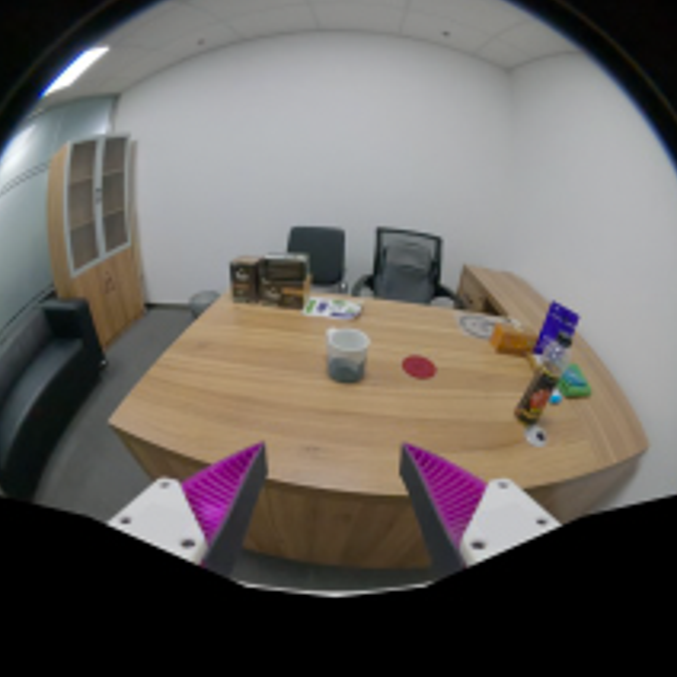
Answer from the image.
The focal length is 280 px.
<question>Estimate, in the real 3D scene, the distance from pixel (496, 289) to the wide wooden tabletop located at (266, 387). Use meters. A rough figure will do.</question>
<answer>1.3 m</answer>
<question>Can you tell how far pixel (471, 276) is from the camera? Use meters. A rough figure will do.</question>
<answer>1.5 m</answer>
